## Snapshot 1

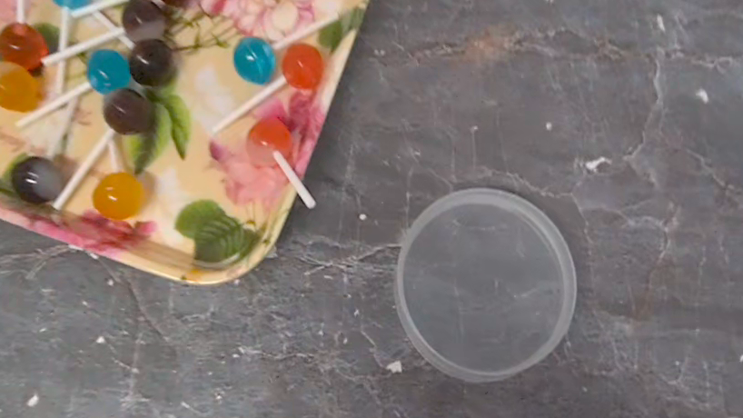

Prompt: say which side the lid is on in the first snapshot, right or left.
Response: right

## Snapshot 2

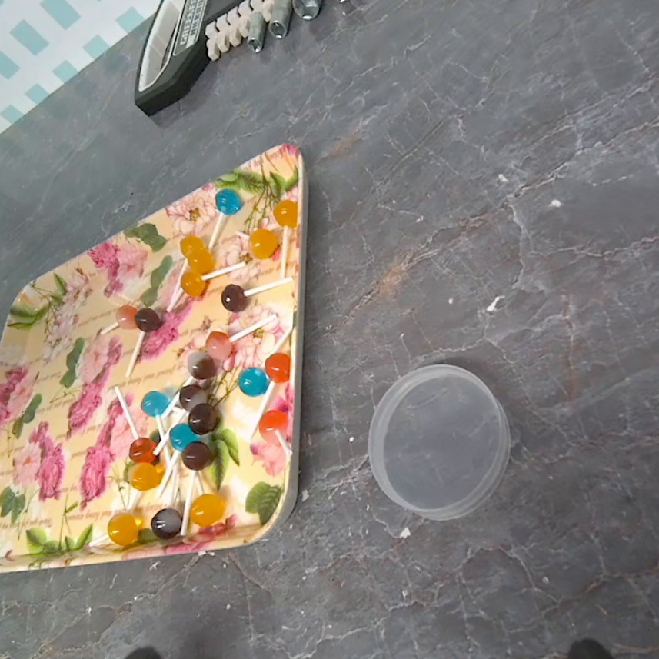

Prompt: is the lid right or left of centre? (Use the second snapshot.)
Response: right

